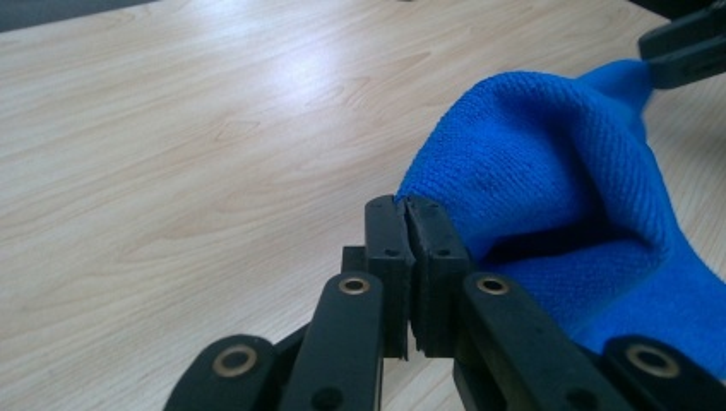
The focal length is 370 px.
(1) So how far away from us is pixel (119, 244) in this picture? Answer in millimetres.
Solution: 189
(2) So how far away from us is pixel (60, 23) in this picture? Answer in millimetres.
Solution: 293
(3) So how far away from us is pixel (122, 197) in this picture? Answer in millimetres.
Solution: 206
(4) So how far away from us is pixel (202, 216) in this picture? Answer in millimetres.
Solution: 204
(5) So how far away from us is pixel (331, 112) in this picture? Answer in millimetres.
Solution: 268
